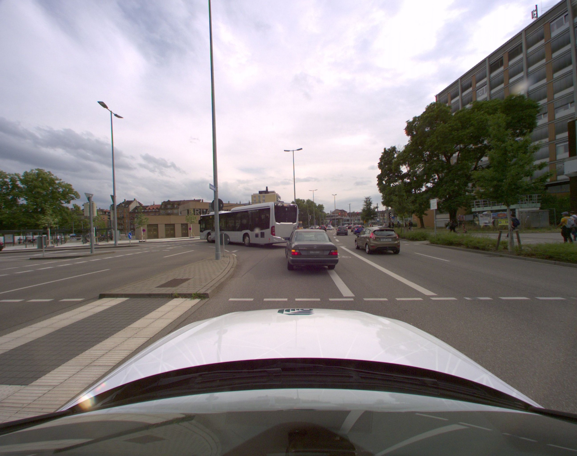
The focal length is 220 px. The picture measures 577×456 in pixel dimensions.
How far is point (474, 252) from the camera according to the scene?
11.2 m

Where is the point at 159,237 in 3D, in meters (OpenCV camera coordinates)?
(-26.20, 2.08, 42.36)

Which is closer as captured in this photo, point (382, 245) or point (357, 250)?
point (382, 245)

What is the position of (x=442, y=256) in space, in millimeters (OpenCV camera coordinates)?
(7070, 1378, 10157)

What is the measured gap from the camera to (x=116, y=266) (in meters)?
8.90

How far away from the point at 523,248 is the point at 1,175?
103388 mm

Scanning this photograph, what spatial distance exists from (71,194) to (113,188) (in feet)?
220

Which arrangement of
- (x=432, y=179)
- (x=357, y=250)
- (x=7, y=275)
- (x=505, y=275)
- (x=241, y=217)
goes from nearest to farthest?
(x=505, y=275) < (x=7, y=275) < (x=357, y=250) < (x=241, y=217) < (x=432, y=179)

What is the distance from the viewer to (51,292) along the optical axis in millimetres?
5192

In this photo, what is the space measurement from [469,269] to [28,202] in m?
91.8

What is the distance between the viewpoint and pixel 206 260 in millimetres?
9325

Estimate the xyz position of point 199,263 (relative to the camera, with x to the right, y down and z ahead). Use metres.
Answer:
(-3.65, 1.43, 8.43)

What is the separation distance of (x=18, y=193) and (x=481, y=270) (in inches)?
3739

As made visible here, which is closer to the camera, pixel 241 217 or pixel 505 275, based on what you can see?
pixel 505 275

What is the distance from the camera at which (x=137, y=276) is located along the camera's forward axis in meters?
6.77

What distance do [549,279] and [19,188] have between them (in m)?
102

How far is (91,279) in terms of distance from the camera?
6601mm

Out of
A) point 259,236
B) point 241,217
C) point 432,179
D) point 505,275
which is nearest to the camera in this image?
point 505,275

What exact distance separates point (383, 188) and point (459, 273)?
3717cm

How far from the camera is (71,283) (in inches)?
242

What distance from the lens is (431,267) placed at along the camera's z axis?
7527 mm

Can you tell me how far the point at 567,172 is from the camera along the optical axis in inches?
857
